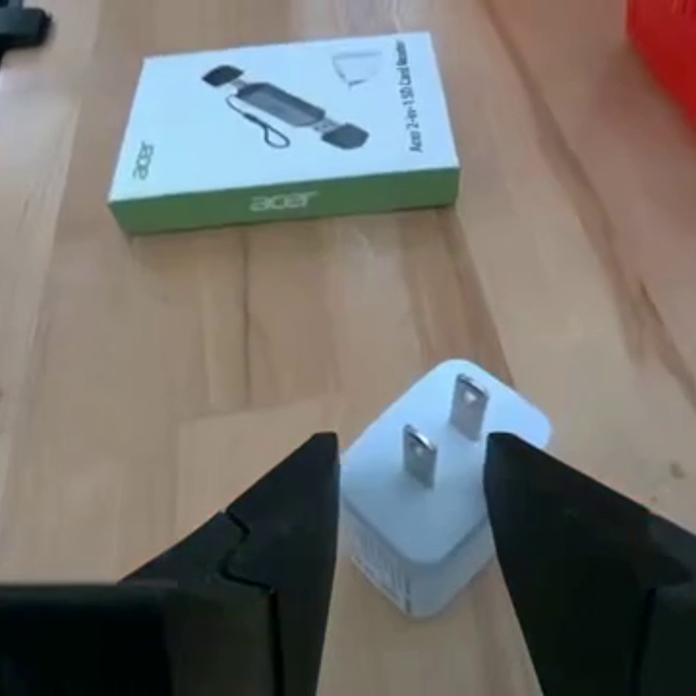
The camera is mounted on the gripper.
<question>Where does the small white plug block at pixel 435,486 lie vertically with respect to the gripper's line of approach, according to the wrist camera?</question>
<answer>0.3 inches down.</answer>
<question>How far off is the small white plug block at pixel 435,486 from whoever took this picture?</question>
<answer>4.5 inches.</answer>
